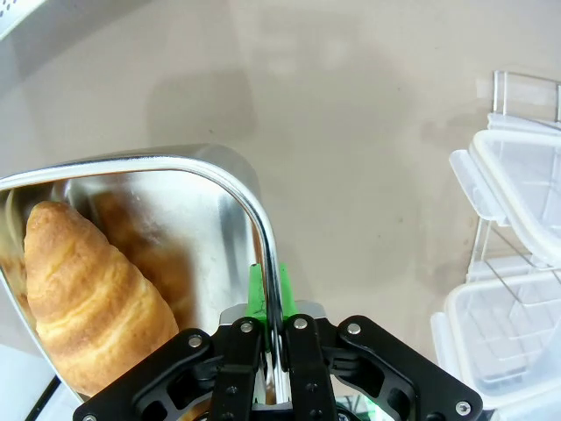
> Which of the two, the spot at [372, 336] or the spot at [38, 108], is further from the camera?
spot at [38, 108]
> Which of the two, the spot at [394, 89] or the spot at [429, 392], is further from the camera?
spot at [394, 89]
> Which of the two, the spot at [534, 343] or the spot at [419, 116], is further from the camera?
spot at [534, 343]
> What depth would a depth sensor at the camera report for the spot at [289, 174]? Answer in cm. Just the number.
29
> Say how far the spot at [394, 89] is from the spot at [534, 343]. Answer in cm. Just the number.
45
